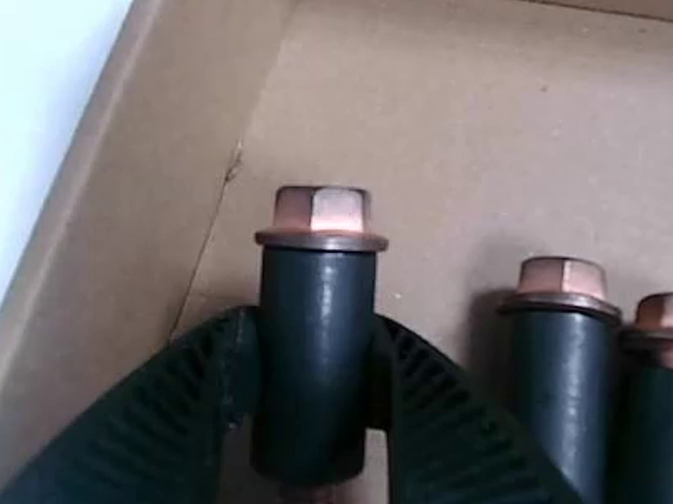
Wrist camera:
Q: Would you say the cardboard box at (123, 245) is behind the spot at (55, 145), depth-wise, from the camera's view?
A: no
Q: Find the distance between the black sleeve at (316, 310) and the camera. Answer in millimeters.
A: 118 millimeters
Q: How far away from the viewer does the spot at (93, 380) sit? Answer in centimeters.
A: 12.2 centimeters
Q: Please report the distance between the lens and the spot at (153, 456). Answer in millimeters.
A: 95 millimeters
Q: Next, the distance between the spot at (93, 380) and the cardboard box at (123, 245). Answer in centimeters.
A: 2.2 centimeters
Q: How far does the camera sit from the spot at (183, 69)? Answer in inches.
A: 5.1 inches
